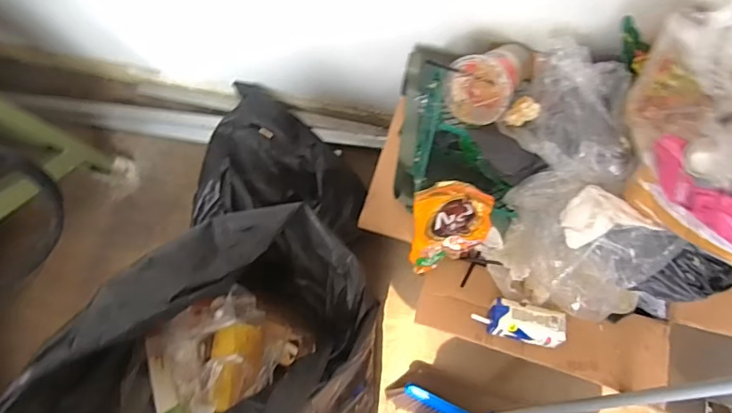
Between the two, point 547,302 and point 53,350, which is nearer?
point 53,350

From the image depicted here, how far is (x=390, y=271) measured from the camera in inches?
45.73

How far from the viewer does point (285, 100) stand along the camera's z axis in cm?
119.3

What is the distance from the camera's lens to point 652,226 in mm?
593

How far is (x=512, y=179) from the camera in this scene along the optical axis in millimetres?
672

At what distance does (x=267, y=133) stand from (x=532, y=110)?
0.60m

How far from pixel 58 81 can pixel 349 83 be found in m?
0.77

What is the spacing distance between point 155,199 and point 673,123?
3.566ft

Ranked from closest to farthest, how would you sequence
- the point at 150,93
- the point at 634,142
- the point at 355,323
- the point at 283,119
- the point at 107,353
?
1. the point at 107,353
2. the point at 634,142
3. the point at 355,323
4. the point at 283,119
5. the point at 150,93

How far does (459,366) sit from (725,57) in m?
0.83

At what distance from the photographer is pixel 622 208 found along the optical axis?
59.1cm

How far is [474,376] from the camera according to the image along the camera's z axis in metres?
1.12

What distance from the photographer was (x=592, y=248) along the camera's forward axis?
615mm

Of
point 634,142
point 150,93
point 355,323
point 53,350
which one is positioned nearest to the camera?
point 53,350

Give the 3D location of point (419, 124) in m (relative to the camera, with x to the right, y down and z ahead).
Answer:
(0.092, -0.141, 0.852)

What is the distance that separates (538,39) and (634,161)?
0.25 meters

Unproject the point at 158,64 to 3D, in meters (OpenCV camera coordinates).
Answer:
(-0.502, -0.343, 1.211)

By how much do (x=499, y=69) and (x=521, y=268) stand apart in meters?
0.29

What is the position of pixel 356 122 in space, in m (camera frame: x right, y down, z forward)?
(-0.024, -0.206, 1.217)

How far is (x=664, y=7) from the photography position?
1.992 feet

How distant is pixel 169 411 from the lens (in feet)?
1.97

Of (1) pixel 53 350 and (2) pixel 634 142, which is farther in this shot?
(2) pixel 634 142

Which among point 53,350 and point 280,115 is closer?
point 53,350
